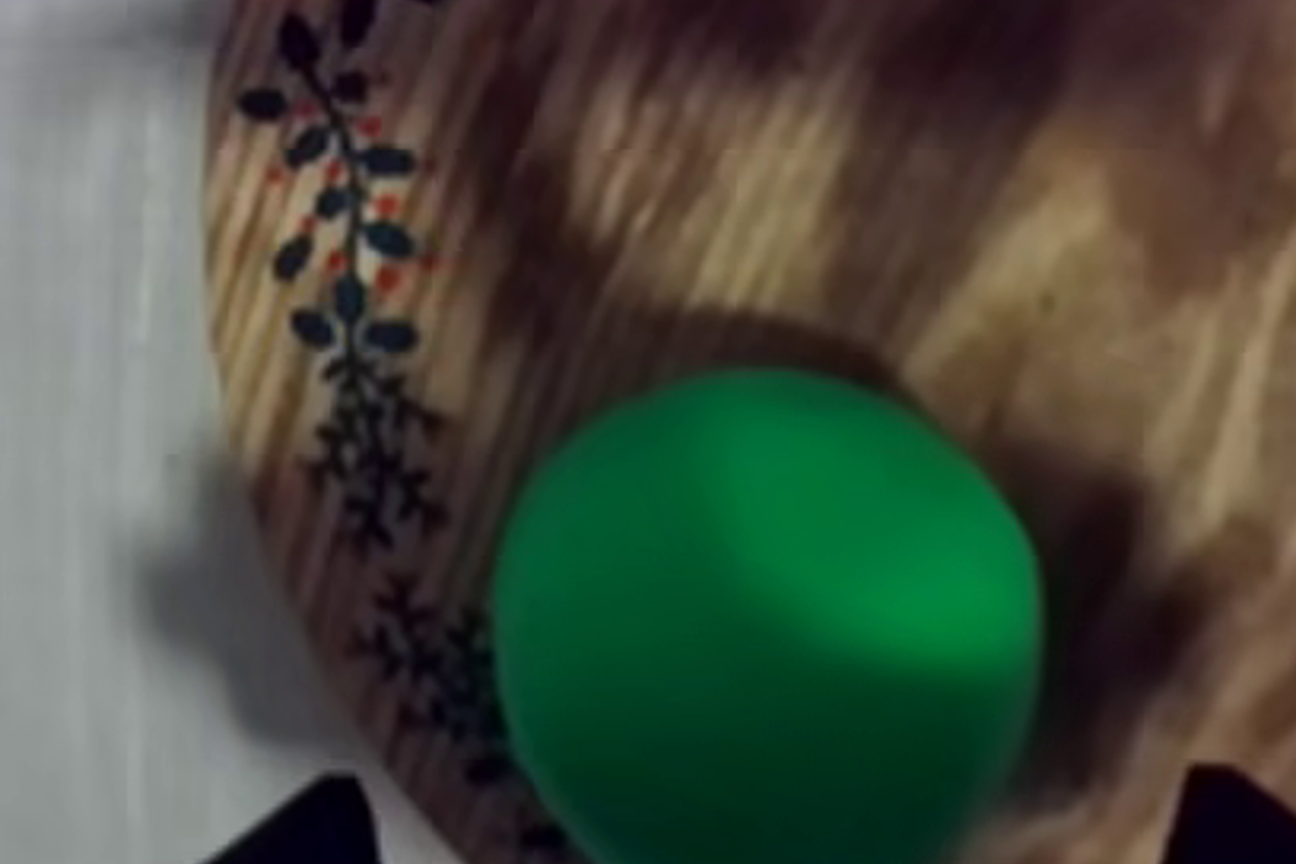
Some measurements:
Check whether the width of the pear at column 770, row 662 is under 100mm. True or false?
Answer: true
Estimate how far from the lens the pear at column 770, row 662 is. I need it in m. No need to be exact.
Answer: approx. 0.13m
